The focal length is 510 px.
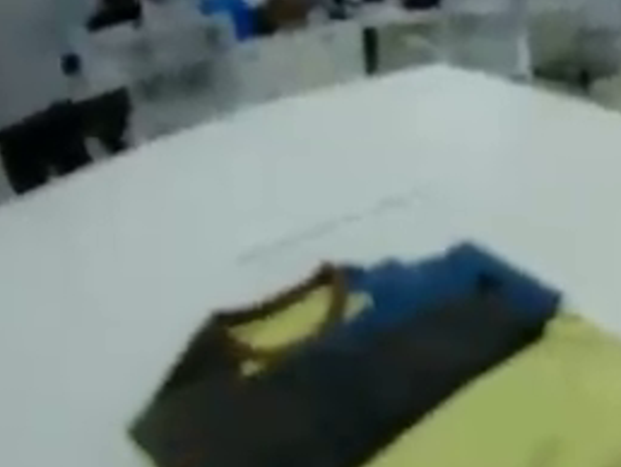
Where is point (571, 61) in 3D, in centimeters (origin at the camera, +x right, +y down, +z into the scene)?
(172.7, -125.5, 310.6)

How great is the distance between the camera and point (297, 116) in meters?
1.01

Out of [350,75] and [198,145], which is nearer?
[198,145]

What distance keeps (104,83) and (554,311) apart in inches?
84.38

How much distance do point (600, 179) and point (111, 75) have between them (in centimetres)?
198.6

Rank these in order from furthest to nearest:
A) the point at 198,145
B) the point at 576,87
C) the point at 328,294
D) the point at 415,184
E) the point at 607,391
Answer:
1. the point at 576,87
2. the point at 198,145
3. the point at 415,184
4. the point at 328,294
5. the point at 607,391

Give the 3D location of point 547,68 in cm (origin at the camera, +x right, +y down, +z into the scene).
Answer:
(161.1, -122.4, 325.9)

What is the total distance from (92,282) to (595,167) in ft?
2.23

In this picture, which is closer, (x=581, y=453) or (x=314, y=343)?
(x=581, y=453)

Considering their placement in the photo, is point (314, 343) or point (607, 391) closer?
point (607, 391)

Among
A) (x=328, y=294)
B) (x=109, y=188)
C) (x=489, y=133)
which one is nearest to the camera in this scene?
(x=328, y=294)

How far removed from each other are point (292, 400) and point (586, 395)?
0.691ft

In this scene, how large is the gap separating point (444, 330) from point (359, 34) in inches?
94.88

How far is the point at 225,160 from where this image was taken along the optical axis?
0.86m

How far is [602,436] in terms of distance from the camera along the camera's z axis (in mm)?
271

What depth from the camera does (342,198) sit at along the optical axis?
25.57 inches

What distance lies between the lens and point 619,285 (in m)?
0.40

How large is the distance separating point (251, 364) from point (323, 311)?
0.08 metres

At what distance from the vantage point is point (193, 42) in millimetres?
1865

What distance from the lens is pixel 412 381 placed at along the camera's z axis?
0.35m

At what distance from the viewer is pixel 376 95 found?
1075 millimetres

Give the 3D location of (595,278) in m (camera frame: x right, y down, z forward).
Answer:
(0.262, 0.040, 0.420)

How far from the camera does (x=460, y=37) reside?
2324 millimetres
